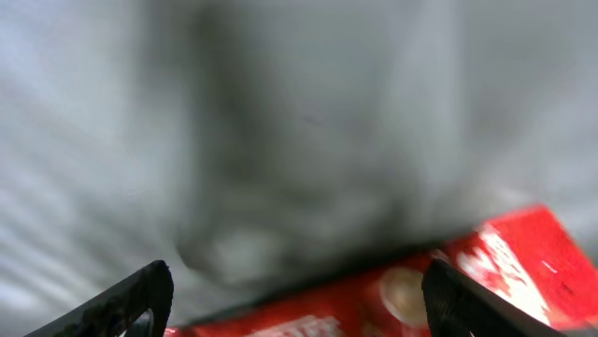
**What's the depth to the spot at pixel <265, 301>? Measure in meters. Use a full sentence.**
From the viewpoint of this photo, the spot at pixel <265, 301> is 0.114 meters away.

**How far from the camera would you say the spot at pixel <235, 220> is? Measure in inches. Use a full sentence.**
The spot at pixel <235, 220> has a depth from the camera of 3.6 inches.

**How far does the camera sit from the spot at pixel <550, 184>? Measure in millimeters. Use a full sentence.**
From the viewpoint of this photo, the spot at pixel <550, 184> is 87 millimeters away.

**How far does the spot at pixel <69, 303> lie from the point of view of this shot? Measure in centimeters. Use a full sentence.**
Looking through the camera, the spot at pixel <69, 303> is about 11.2 centimeters away.

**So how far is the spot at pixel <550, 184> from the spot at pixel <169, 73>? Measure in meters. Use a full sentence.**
A string stretched from the spot at pixel <550, 184> to the spot at pixel <169, 73> would measure 0.108 meters.

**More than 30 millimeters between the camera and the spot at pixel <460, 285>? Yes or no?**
yes

